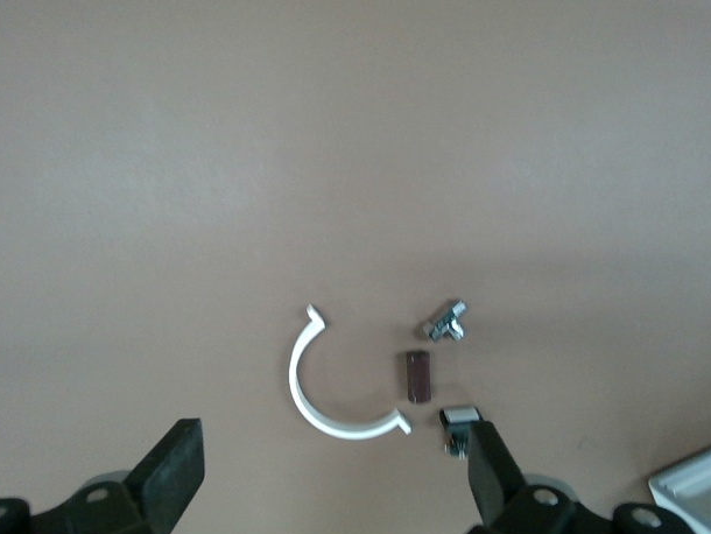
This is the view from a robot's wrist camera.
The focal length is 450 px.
I need the actual distance from the spot at 291,352 to the spot at 211,477, not the on-screen one. (in cm) Tell me briefly.
19 cm
Straight-line distance, the spot at 610,472 to the spot at 690,371, in cm? Tell me briefly.
Approximately 18 cm.
I'd like the distance from the camera to the spot at 316,105. (in cm) Tell me briefly.
About 53 cm.
quick q: the spot at 211,477 under 20 cm from the cam? (yes/no)
No
What depth would a depth sensor at the camera report for the spot at 291,352, in cm? Tell me briefly.
Estimated at 56 cm.
